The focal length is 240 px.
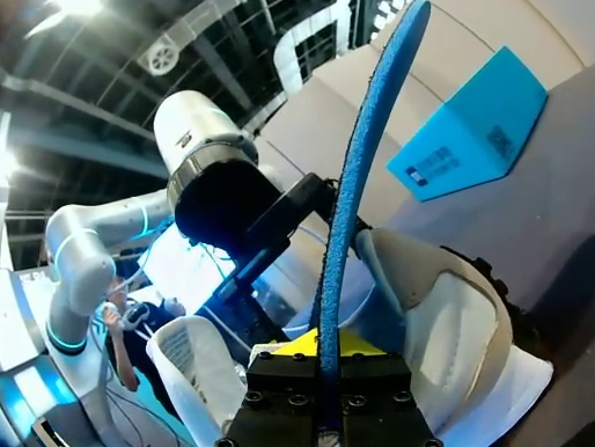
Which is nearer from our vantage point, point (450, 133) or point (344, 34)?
point (450, 133)

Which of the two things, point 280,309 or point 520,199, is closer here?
point 520,199

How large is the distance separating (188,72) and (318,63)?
118.06 inches

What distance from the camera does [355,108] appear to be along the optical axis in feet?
5.54

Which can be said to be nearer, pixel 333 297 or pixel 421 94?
pixel 333 297

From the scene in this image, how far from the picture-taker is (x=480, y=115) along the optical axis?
25.9 centimetres

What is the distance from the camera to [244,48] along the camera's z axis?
3.79 metres

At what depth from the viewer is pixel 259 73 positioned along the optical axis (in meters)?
4.59

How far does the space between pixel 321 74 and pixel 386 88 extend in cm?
202.8

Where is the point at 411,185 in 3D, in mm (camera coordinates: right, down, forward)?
(292, -102, 579)

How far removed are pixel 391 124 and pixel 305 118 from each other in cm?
68.2

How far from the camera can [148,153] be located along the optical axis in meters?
4.24

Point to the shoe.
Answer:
(453, 327)

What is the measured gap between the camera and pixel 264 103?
5.44 metres

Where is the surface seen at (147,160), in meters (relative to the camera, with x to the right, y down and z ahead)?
(-3.169, -1.350, 4.300)

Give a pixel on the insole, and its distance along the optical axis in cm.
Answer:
[366, 153], 7.3 cm

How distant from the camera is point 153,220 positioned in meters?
0.52

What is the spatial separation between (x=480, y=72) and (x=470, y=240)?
293 millimetres

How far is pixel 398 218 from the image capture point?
0.69 meters
